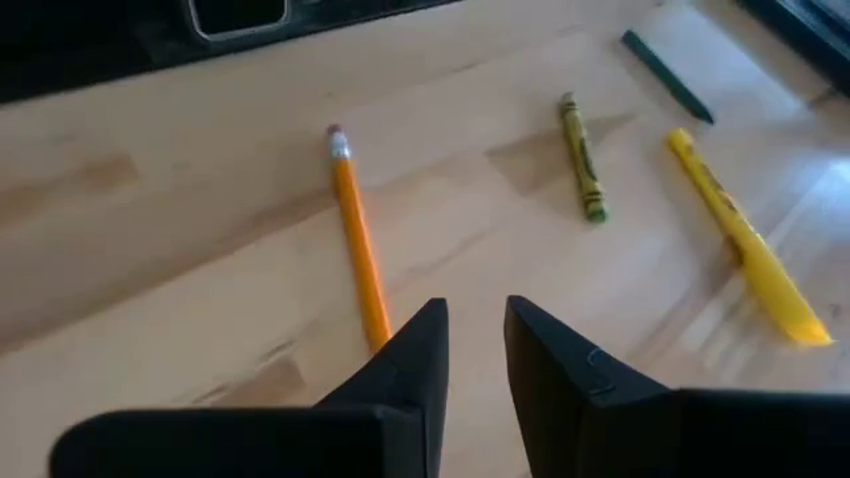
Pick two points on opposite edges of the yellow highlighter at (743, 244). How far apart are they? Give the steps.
Real span: about 13.5 cm
Edges: (668, 134), (811, 344)
Span in pixels = sqrt((811 - 668)^2 + (344 - 134)^2) = 254 px
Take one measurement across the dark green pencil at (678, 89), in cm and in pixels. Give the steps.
Real span: about 8.9 cm
Edges: (624, 32), (711, 124)
Span in pixels = sqrt((711 - 624)^2 + (124 - 32)^2) = 127 px
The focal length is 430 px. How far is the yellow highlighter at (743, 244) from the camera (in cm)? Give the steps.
Distance = focal length * real span / span in pixels = 430 * 13.5 / 254 = 22.9 cm
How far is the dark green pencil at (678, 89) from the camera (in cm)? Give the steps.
Distance = focal length * real span / span in pixels = 430 * 8.9 / 127 = 30.1 cm
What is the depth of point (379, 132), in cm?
20.2
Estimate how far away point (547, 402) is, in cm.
7.2
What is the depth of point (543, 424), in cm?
7.5
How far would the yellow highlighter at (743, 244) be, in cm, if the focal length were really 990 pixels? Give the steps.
Distance = focal length * real span / span in pixels = 990 * 13.5 / 254 = 52.6 cm
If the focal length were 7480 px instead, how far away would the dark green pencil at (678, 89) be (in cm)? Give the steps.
Distance = focal length * real span / span in pixels = 7480 * 8.9 / 127 = 524.2 cm
